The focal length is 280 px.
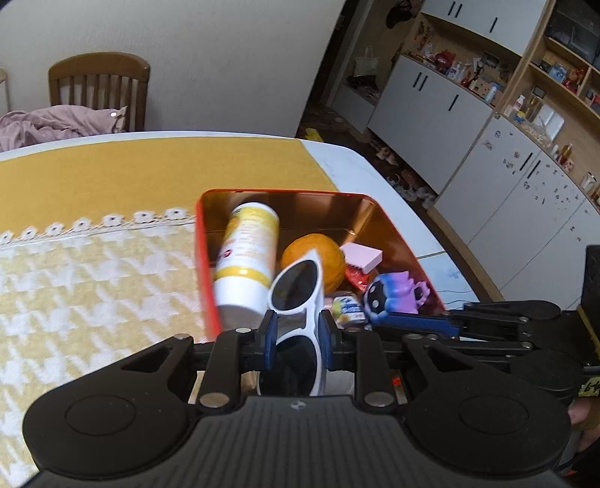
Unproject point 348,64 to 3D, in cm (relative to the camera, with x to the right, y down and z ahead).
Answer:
(54.2, -195.9, 245.6)

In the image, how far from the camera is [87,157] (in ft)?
0.940

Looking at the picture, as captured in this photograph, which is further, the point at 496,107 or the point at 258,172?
the point at 496,107

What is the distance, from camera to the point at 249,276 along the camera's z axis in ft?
0.622

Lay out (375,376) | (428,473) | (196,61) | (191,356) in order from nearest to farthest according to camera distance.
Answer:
(428,473) → (375,376) → (191,356) → (196,61)

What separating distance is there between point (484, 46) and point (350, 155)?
2119 mm

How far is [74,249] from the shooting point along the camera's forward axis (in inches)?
8.10

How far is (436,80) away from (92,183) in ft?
7.418

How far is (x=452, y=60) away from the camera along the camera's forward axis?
1.727 metres

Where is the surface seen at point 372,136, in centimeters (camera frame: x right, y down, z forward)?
(72.1, -109.1, 247.9)

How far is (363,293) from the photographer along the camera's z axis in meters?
0.247

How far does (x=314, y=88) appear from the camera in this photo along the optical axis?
8.874ft

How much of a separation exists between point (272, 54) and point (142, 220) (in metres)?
0.987

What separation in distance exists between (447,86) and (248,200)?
211.9 cm

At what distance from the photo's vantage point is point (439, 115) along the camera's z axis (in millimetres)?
1728

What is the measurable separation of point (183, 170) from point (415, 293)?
11.70 inches

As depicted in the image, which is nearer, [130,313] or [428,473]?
[428,473]

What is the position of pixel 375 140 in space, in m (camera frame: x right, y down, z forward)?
(0.744, -1.038, 2.454)

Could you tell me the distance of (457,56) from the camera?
167.6 cm

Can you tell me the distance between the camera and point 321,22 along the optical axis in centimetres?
85.2

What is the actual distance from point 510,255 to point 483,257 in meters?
0.215

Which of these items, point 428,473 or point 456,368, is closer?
point 428,473

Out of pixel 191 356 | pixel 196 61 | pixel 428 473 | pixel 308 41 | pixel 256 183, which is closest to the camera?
pixel 428 473
